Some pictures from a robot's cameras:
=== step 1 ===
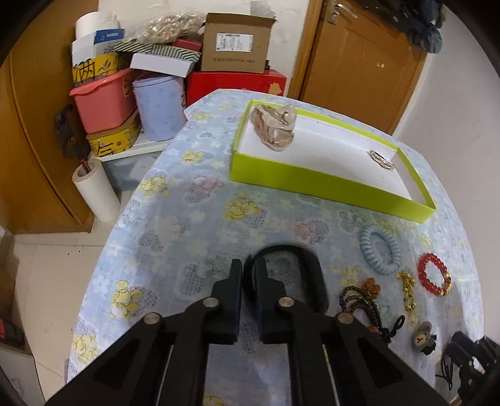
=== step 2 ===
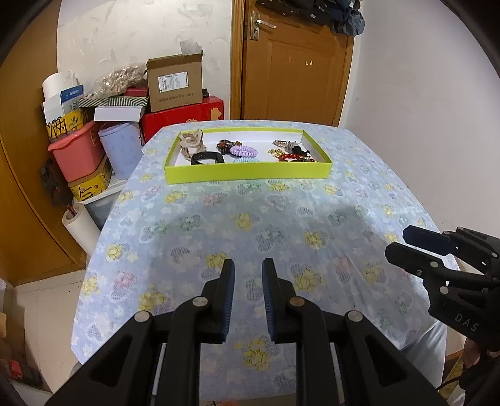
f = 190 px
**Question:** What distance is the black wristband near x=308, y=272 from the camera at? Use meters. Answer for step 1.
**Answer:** 0.129 metres.

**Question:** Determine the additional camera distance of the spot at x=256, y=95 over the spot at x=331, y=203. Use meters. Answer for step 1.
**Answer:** 0.166 metres.

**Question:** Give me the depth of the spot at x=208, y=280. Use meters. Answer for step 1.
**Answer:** 0.124 metres.

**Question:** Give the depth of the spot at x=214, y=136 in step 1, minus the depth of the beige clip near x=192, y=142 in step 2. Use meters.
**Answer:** -0.093 metres.

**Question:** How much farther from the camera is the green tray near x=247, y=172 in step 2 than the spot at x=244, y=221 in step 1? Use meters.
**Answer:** 0.134 metres.

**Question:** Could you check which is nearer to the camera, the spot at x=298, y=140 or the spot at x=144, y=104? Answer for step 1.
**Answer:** The spot at x=298, y=140.

